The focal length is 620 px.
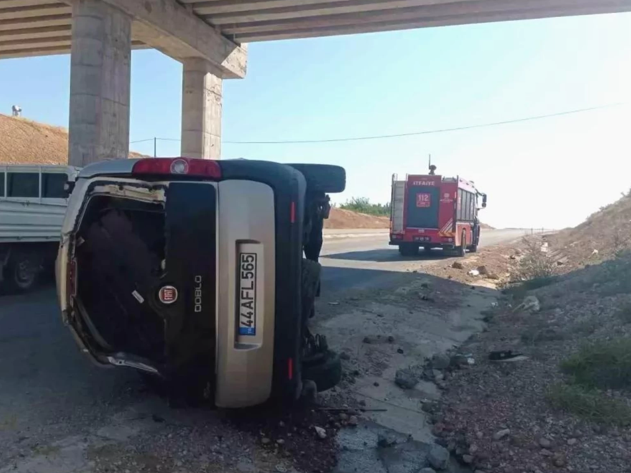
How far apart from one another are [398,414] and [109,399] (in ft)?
8.06

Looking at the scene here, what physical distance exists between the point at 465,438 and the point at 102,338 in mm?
2881

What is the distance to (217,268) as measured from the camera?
3.79 metres

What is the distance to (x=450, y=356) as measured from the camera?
24.7 ft

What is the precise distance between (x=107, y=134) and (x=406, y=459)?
13047 mm

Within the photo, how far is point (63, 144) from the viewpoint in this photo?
48413mm

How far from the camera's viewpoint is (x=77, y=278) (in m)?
4.47

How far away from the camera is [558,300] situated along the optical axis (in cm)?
1047

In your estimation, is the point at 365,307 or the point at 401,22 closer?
the point at 365,307

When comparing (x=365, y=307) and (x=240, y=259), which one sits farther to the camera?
(x=365, y=307)

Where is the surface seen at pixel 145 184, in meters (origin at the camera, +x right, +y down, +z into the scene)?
(-1.10, -0.34, 4.01)

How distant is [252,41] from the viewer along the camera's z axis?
2149 cm

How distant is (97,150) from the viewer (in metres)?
15.2

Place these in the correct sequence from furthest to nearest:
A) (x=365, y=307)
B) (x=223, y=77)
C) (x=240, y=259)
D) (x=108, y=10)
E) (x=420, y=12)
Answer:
1. (x=223, y=77)
2. (x=420, y=12)
3. (x=108, y=10)
4. (x=365, y=307)
5. (x=240, y=259)

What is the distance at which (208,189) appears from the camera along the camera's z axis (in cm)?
383

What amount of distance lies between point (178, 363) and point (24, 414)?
1.62 m

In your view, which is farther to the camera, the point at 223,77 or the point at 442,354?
the point at 223,77

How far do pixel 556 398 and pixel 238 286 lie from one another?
10.2ft

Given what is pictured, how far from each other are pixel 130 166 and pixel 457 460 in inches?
124

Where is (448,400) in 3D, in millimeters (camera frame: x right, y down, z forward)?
(1248, 1542, 5894)

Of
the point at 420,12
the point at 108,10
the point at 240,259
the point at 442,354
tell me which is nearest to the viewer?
the point at 240,259

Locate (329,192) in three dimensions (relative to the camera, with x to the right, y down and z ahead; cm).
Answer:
(12, -39, 549)

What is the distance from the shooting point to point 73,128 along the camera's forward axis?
15.2m
